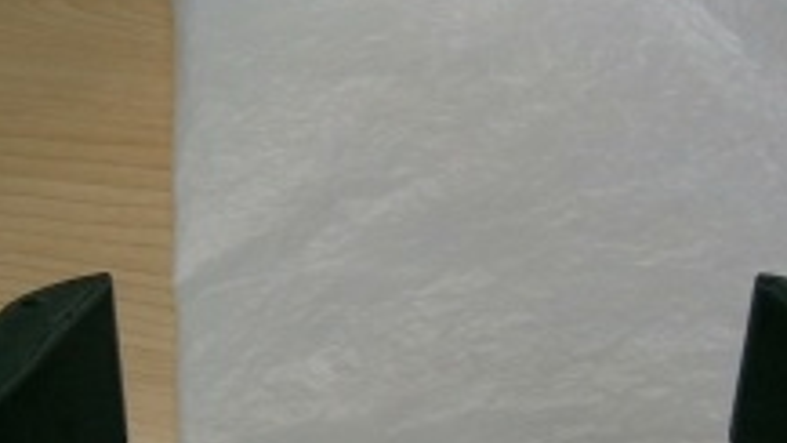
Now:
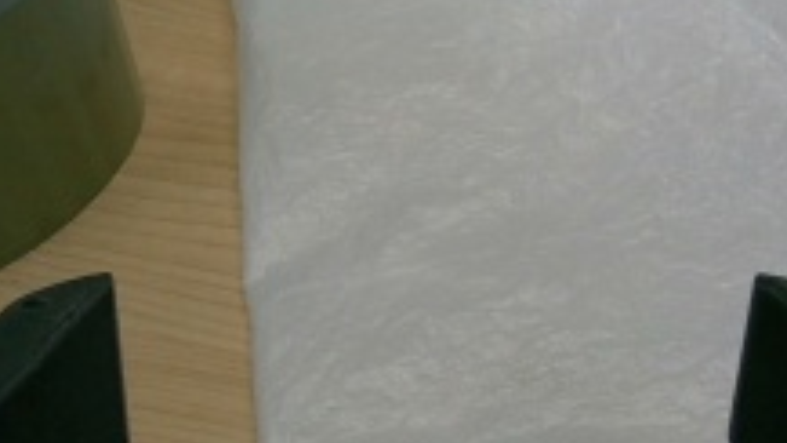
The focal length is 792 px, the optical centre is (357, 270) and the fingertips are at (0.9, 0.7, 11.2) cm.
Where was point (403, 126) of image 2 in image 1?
[334, 120]
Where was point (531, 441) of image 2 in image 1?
[447, 426]
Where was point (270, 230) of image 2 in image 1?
[199, 229]
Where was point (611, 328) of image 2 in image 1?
[531, 310]
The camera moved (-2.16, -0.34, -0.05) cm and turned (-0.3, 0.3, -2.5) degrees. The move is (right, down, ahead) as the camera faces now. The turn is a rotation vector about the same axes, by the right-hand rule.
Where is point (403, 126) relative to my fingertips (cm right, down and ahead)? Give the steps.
Match in image 1: (334, 120)
Lens distortion: small
With the camera's turn undone = (334, 120) rotated by (0.3, -0.3, 2.5) degrees = (336, 115)
Disparity in x = 336 - 403 = -67 px
Pixels from centre = 336 - 357 = -21 px
Depth = (focal length × move right - pixels from centre × move ahead) / disparity = (792 × (-2.16) - (-21) × (-0.05)) / (-67) = (-1710.72 - 1.05) / (-67) = -1711.77 / (-67) = 25.5 cm
Right of the camera = (x - centre x) × depth / focal length = (403 - 357) × 25.5 / 792 = 1.5 cm
Down from the camera = (y - centre y) × depth / focal length = (126 - 270) × 25.5 / 792 = -4.6 cm
From the fingertips = (right, down, depth) - fingertips = (1.5, -4.6, 25.5) - (0.9, 0.7, 11.2) = (0.6, -5.3, 14.3) cm
Between the fingers? no
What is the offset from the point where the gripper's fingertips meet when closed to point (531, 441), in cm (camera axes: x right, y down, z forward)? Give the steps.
Match in image 1: (447, 426)
Lens distortion: small
With the camera's turn undone = (447, 426) rotated by (0.3, -0.3, 2.5) degrees = (436, 425)
Disparity in x = 436 - 531 = -95 px
Pixels from centre = 436 - 357 = 79 px
Depth = (focal length × move right - pixels from centre × move ahead) / disparity = (792 × (-2.16) - 79 × (-0.05)) / (-95) = (-1710.72 - (-3.95)) / (-95) = -1706.77 / (-95) = 18.0 cm
Right of the camera = (x - centre x) × depth / focal length = (531 - 357) × 18.0 / 792 = 4.0 cm
Down from the camera = (y - centre y) × depth / focal length = (441 - 270) × 18.0 / 792 = 3.9 cm
From the fingertips = (right, down, depth) - fingertips = (4.0, 3.9, 18.0) - (0.9, 0.7, 11.2) = (3.1, 3.2, 6.8) cm
Between the fingers? no
